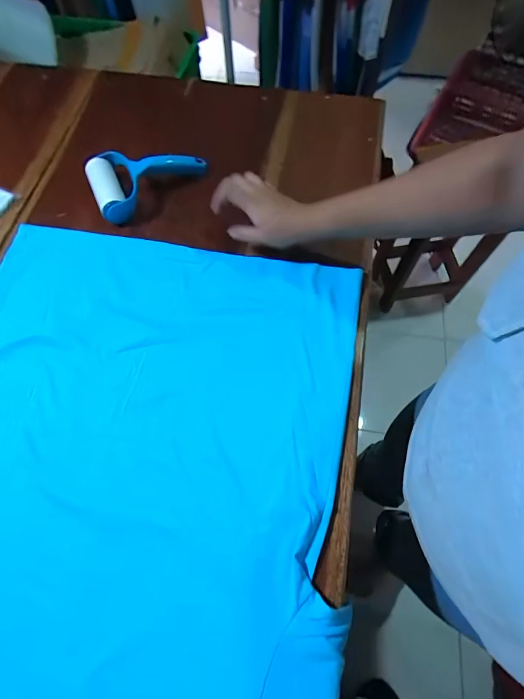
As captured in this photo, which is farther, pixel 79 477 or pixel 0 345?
pixel 0 345

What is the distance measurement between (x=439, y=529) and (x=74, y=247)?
0.594 metres

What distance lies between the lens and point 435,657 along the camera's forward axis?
92.6 cm

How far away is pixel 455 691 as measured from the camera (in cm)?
88.5

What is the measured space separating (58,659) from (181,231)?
588 mm

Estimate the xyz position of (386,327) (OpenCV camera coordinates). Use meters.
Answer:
(0.502, -0.084, 1.488)

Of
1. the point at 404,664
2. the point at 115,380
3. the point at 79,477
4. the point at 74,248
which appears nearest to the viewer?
the point at 79,477

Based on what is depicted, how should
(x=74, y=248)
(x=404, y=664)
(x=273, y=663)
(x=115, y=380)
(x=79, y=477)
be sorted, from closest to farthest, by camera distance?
(x=273, y=663), (x=79, y=477), (x=115, y=380), (x=74, y=248), (x=404, y=664)

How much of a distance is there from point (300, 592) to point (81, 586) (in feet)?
0.753

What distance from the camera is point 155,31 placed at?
0.936 m

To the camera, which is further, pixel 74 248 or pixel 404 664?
pixel 404 664

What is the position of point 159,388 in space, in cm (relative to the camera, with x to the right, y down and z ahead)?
(-13.8, 5.3, 49.0)

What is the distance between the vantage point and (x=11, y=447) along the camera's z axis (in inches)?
16.92

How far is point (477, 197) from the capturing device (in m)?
0.386

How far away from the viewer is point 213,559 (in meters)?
0.392

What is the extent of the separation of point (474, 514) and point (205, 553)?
10.74 inches

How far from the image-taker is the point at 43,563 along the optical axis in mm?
381

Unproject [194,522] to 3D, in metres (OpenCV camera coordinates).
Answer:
(-0.077, 0.197, 0.409)

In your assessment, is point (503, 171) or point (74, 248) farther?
point (74, 248)

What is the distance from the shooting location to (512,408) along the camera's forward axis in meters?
0.200

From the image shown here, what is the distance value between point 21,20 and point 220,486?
4.104ft

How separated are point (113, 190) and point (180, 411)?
1.216 feet

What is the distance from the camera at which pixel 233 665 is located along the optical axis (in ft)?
1.163
